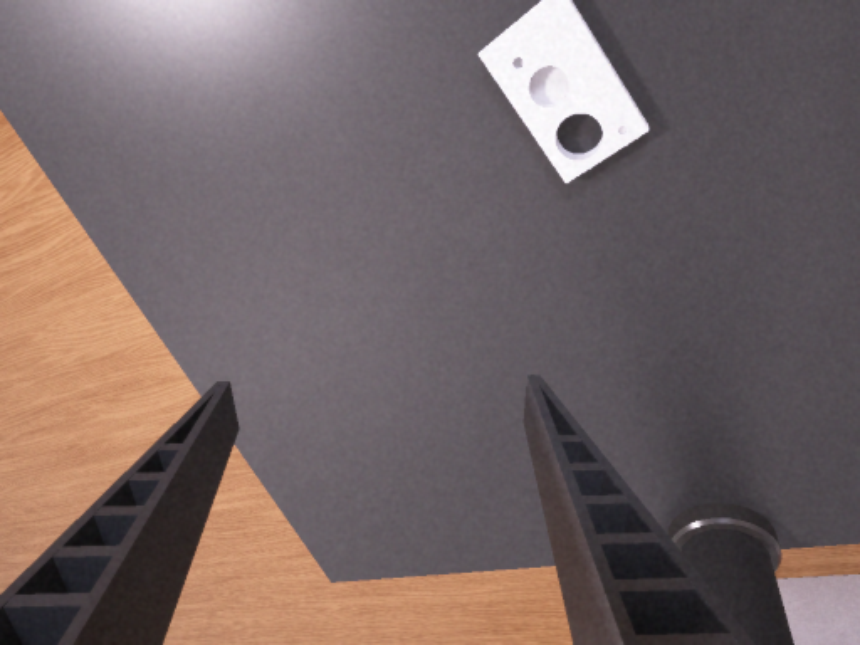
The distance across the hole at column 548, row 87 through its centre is 2.5cm.
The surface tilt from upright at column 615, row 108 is 90°.
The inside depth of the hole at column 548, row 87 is 1.2cm.
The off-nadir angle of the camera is 34°.
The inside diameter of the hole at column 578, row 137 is 3.0cm.
